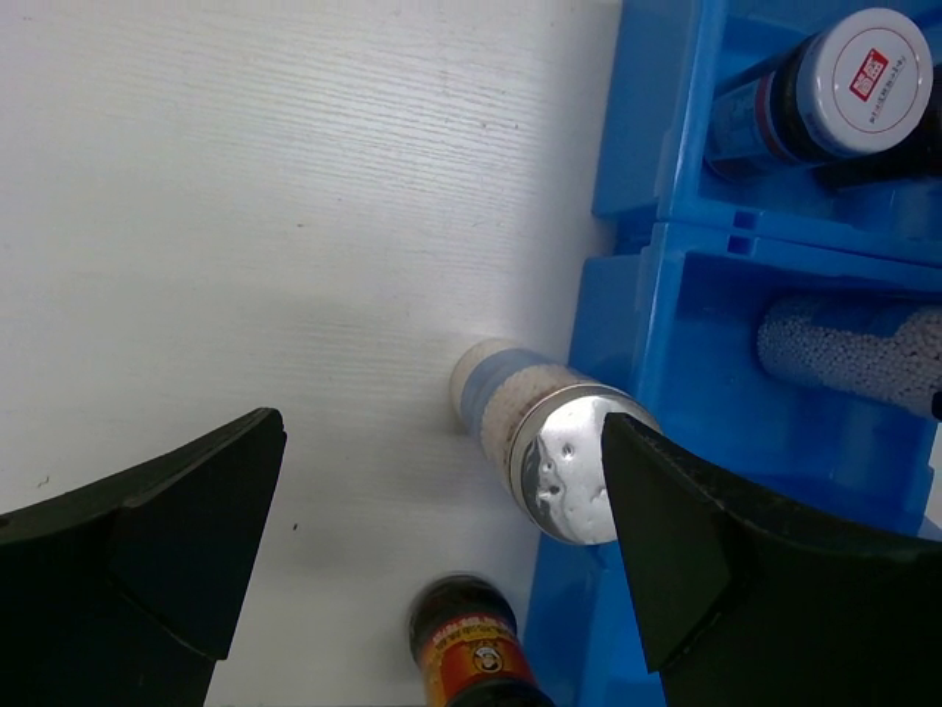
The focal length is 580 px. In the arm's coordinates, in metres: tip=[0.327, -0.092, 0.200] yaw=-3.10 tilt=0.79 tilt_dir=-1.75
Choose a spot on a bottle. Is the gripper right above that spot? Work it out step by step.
Bottle: pixel (845, 96)
Spot straight below the gripper: (382, 349)
Offset right in the picture: about 0.197 m
Offset up in the picture: about 0.121 m
Picture right, in the arm's axes = (cos(yaw), sin(yaw)) = (cos(-3.10), sin(-3.10)) = (-0.999, -0.042)
Picture up, in the arm's axes = (-sin(yaw), cos(yaw)) = (0.042, -0.999)
Move = offset right * picture right + offset up * picture up = 0.197 * (-0.999, -0.042) + 0.121 * (0.042, -0.999) = (-0.192, -0.129) m
Goal = tip + move = (0.327, -0.092) + (-0.192, -0.129) = (0.135, -0.221) m
Length of the move = sqrt((-0.192)^2 + (-0.129)^2) = 0.231 m
Lined up (within 0.02 m)? 0.231 >= 0.02, so no
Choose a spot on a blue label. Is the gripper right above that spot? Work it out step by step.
Blue label: pixel (498, 367)
Spot straight below the gripper: (382, 349)
Offset right in the picture: about 0.051 m
Offset up in the picture: about -0.003 m
Picture right, in the arm's axes = (cos(yaw), sin(yaw)) = (cos(-3.10), sin(-3.10)) = (-0.999, -0.042)
Picture up, in the arm's axes = (-sin(yaw), cos(yaw)) = (0.042, -0.999)
Move = offset right * picture right + offset up * picture up = 0.051 * (-0.999, -0.042) + (-0.003) * (0.042, -0.999) = (-0.051, 0.001) m
Goal = tip + move = (0.327, -0.092) + (-0.051, 0.001) = (0.276, -0.091) m
Length of the move = sqrt((-0.051)^2 + 0.001^2) = 0.051 m
Lined up (within 0.02 m)? 0.051 >= 0.02, so no
